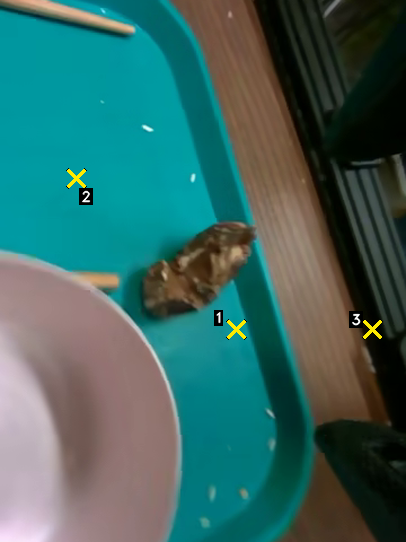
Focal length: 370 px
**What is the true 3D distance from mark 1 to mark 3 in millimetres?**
128 mm

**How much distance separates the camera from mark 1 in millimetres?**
207 mm

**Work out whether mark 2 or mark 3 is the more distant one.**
mark 3

